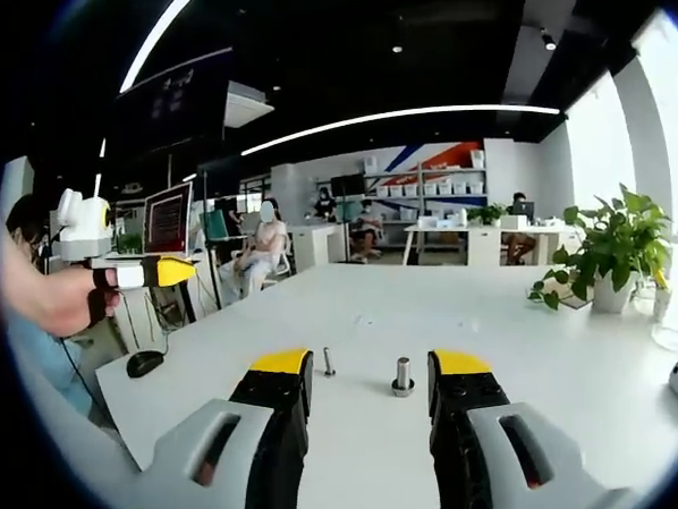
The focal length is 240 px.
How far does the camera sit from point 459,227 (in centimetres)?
265.6

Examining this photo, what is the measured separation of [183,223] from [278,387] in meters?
0.768

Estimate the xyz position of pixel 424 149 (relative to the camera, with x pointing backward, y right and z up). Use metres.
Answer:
(-4.277, 1.702, 2.137)

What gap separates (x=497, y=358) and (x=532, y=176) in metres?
4.811

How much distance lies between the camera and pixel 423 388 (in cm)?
31.7

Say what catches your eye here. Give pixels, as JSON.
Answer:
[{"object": "dark hanging panel", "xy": [176, 108]}]

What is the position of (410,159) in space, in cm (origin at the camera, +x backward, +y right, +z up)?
(-441.5, 143.6, 193.3)

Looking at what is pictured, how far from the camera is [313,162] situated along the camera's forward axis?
521.4 cm

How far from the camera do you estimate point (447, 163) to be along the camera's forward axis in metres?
4.117

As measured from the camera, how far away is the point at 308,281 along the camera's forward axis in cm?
98.0

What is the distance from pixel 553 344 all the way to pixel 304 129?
4.802 m

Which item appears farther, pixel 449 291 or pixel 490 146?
pixel 490 146

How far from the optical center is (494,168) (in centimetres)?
362.3

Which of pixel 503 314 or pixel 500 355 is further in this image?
pixel 503 314

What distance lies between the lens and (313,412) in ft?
0.966

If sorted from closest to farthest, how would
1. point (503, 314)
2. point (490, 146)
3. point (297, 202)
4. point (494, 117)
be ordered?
point (503, 314) → point (494, 117) → point (490, 146) → point (297, 202)

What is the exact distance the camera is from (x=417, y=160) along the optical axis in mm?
4361

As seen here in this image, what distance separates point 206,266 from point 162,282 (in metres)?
2.003
